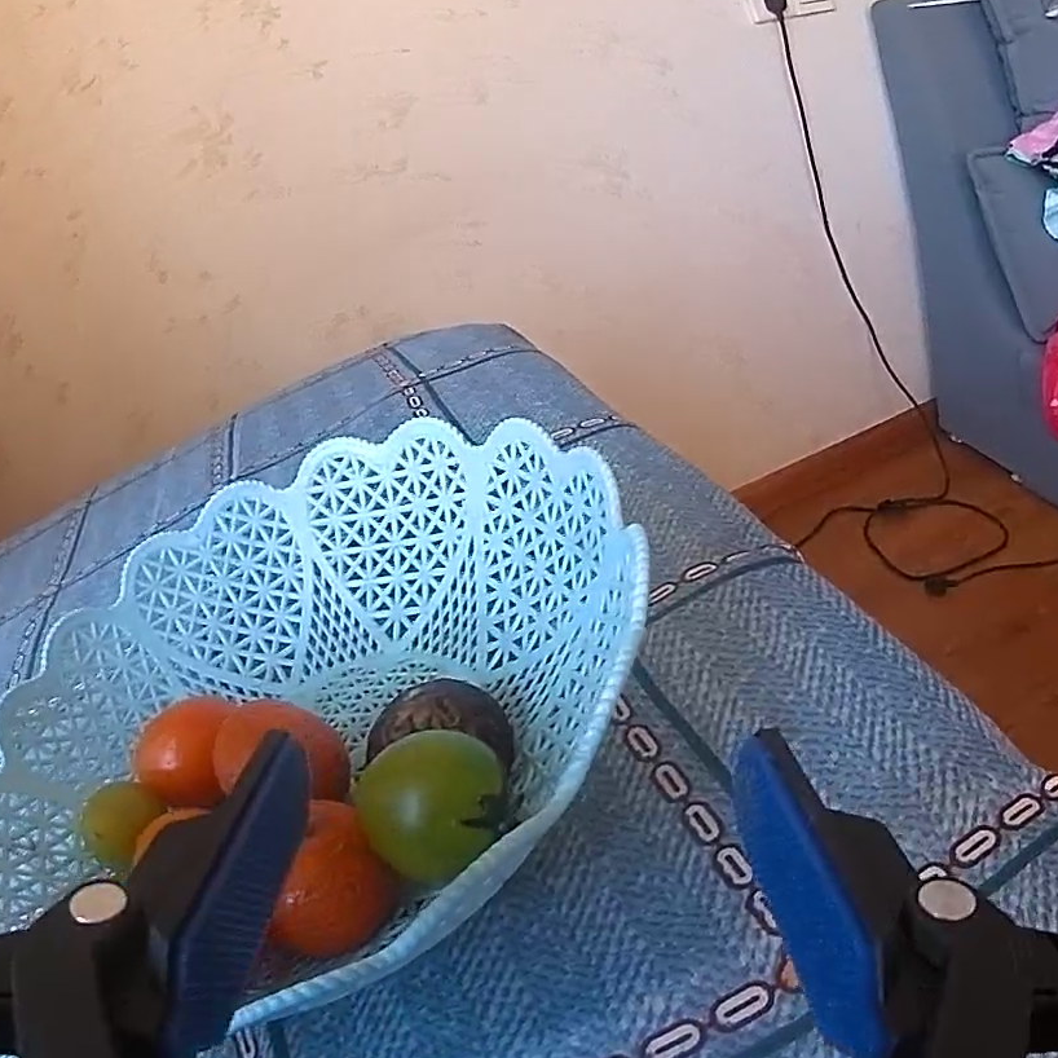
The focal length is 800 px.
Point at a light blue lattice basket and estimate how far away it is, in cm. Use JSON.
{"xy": [411, 556], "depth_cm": 27.4}
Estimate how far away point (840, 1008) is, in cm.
7.0
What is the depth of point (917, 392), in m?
1.427
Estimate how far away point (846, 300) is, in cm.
129.8
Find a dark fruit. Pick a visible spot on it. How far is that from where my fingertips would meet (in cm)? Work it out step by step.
Where the fingertips would meet: pixel (520, 763), depth: about 12.9 cm
Dark fruit: pixel (441, 702), depth: about 19.9 cm
Forward = object depth - fingertip depth = 19.9 - 12.9 = 7.0 cm
Right of the fingertips: about -1.9 cm
Down from the fingertips: about 0.4 cm
Distance = sqrt(forward^2 + right^2 + down^2) = sqrt(7.0^2 + (-1.9)^2 + 0.4^2) = 7.3 cm
